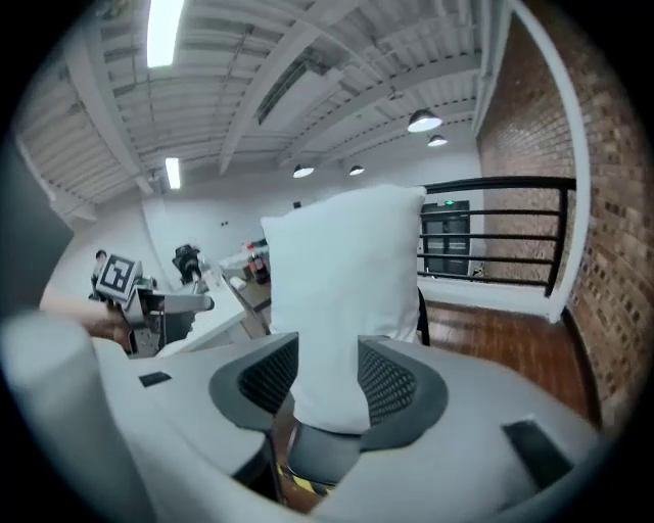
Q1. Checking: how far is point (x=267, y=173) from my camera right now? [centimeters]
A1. Depth: 447.0 centimeters.

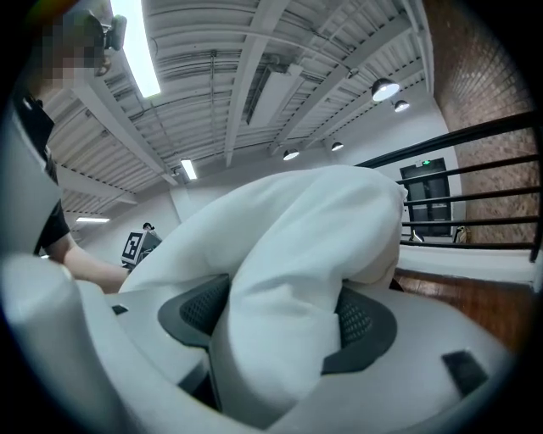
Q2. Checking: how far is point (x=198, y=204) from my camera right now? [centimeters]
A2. Depth: 411.7 centimeters.

